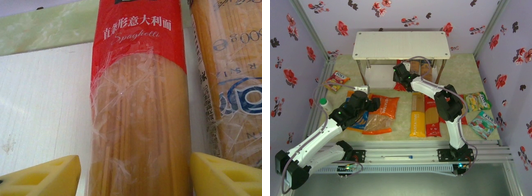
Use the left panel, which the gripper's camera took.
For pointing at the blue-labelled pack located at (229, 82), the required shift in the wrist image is up.
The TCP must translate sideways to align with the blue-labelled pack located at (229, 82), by 6.0 centimeters to the right.
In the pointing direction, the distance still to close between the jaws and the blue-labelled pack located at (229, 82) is 2.7 centimeters.
